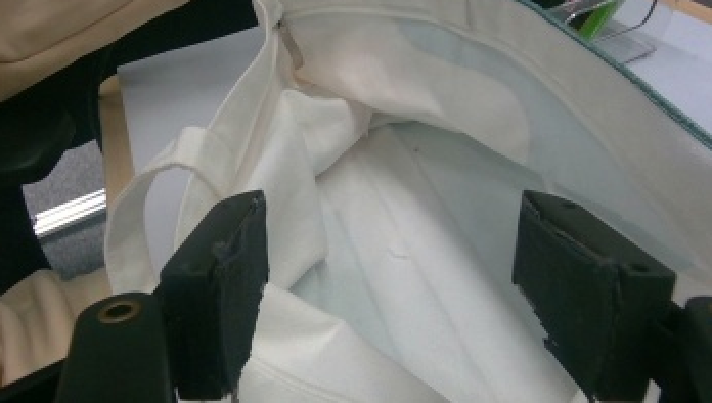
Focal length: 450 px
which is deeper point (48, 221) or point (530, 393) Point (48, 221).
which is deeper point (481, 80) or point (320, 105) Point (320, 105).
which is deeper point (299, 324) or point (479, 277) Point (479, 277).
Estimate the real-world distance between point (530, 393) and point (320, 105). About 20.0 cm.
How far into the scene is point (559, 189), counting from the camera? About 23.7 cm.
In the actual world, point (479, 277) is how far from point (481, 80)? About 10.8 cm.
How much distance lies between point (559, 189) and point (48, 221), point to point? About 136.5 cm.
